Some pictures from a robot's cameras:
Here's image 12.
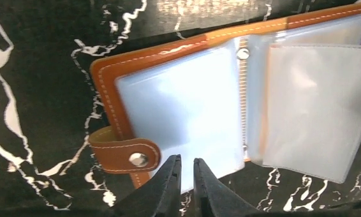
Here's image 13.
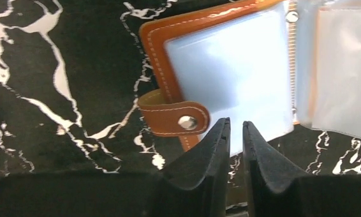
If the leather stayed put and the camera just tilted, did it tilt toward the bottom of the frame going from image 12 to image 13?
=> yes
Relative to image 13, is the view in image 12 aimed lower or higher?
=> higher
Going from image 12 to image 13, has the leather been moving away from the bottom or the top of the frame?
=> the bottom
